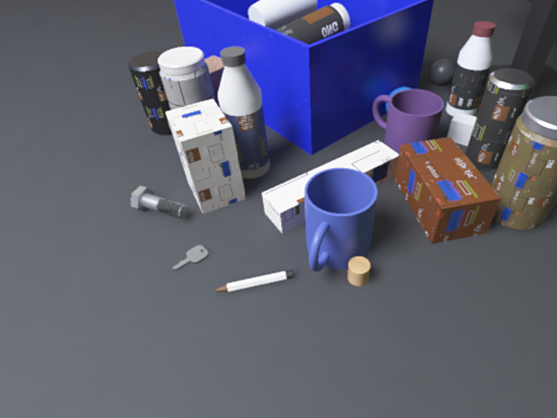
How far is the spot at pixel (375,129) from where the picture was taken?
roughly 66cm
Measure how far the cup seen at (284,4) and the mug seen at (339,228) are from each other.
roughly 45cm
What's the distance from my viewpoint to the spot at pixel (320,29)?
roughly 68cm
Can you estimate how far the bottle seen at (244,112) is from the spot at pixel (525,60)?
roughly 49cm
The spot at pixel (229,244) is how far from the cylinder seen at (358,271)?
roughly 17cm
